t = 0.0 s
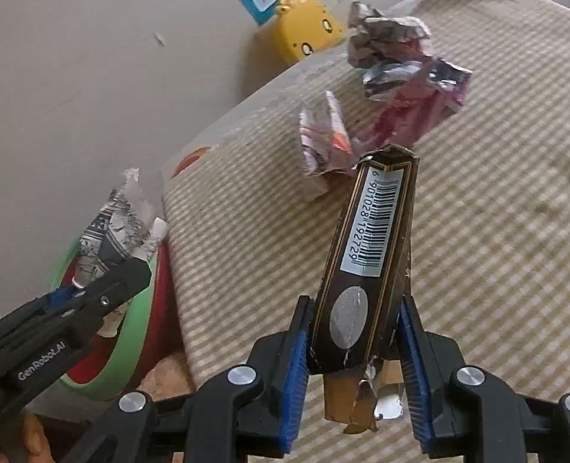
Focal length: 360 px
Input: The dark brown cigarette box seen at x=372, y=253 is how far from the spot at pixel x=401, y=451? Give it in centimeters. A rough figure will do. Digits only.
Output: 16
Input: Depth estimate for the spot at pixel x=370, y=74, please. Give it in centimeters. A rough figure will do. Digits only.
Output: 31
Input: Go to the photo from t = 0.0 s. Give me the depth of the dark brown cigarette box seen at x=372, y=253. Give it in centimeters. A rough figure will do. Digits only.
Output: 10
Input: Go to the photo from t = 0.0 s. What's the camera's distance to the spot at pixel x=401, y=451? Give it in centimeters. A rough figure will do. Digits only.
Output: 19
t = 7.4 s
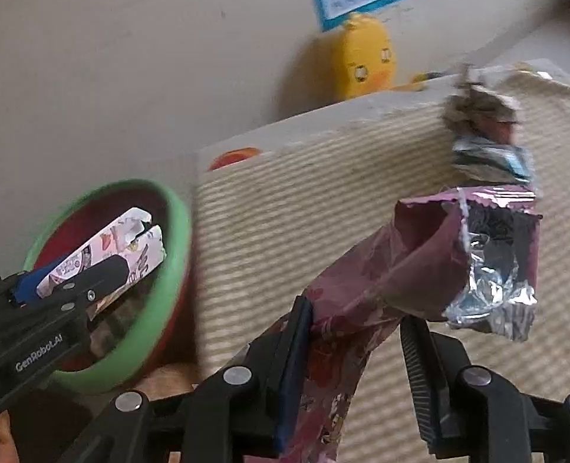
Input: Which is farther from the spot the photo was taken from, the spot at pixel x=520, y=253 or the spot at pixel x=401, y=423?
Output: spot at pixel x=401, y=423
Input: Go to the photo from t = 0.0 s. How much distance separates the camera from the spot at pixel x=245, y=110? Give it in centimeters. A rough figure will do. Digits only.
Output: 45
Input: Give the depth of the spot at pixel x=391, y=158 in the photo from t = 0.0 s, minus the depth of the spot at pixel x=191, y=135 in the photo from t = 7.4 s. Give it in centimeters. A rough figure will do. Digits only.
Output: -54
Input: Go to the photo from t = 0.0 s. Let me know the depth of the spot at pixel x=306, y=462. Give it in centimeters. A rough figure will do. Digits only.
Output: 21
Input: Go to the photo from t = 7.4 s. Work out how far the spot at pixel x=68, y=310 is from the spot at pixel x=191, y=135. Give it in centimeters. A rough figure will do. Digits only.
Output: 56
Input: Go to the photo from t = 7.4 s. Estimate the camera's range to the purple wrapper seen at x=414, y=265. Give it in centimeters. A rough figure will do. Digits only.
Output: 8
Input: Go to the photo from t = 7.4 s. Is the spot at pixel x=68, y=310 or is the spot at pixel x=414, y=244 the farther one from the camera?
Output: spot at pixel x=68, y=310
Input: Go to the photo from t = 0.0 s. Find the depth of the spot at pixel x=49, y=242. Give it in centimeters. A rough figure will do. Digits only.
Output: 59
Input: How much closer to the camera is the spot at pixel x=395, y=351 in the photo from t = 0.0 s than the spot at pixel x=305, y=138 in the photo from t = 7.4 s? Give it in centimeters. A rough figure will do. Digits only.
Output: 29
